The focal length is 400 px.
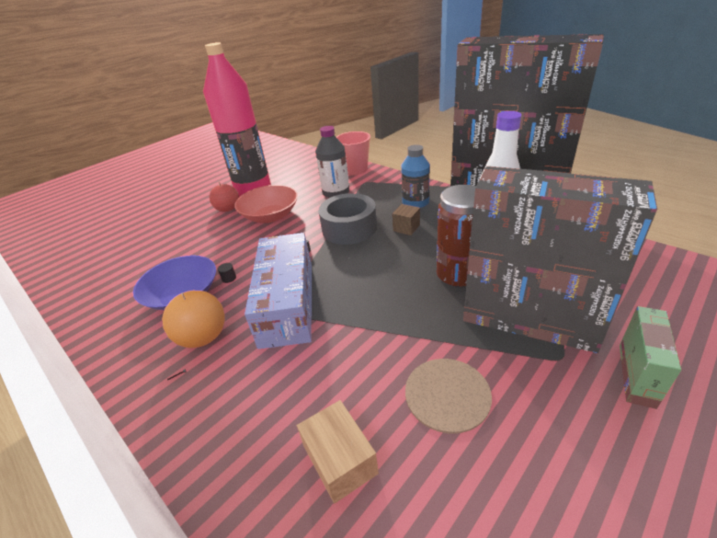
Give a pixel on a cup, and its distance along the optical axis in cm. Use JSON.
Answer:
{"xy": [356, 151], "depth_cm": 93.0}

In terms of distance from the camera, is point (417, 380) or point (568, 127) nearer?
point (417, 380)

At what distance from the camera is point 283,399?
1.628ft

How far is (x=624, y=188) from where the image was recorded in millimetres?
410

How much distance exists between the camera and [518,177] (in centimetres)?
45.1

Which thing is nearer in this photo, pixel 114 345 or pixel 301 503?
pixel 301 503

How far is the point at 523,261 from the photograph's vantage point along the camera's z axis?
1.544 feet

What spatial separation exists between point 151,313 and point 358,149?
557 millimetres

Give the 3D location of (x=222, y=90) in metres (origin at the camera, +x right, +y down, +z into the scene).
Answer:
(-0.264, -0.348, 0.784)

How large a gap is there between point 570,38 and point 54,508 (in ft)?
5.420

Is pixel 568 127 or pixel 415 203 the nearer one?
pixel 568 127

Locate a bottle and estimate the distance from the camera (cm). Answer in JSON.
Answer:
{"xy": [415, 177], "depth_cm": 78.4}

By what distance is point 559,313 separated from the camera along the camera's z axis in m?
0.492

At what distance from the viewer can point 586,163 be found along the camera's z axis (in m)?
2.516

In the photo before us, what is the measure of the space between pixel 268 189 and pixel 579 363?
677 mm

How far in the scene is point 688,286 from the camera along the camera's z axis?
0.582 metres

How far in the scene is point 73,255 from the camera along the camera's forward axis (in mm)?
808

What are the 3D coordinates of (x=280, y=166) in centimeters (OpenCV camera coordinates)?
(-20.4, -26.8, 105.9)

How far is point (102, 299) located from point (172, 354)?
0.218 meters

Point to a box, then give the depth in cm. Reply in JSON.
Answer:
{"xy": [280, 292], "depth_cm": 54.6}

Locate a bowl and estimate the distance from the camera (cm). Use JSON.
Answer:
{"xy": [267, 203], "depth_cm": 88.6}
